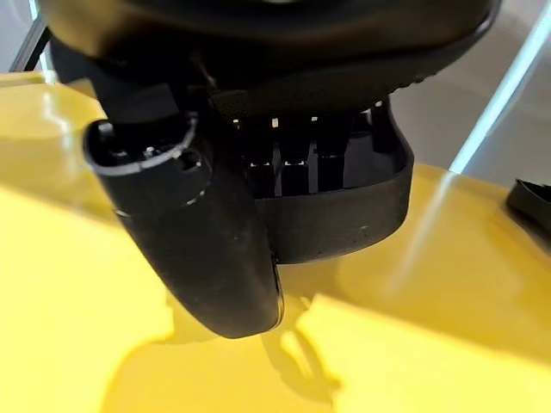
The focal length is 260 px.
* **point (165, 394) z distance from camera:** 9.1 cm
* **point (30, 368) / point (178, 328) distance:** 5.0 cm
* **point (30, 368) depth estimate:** 8.9 cm
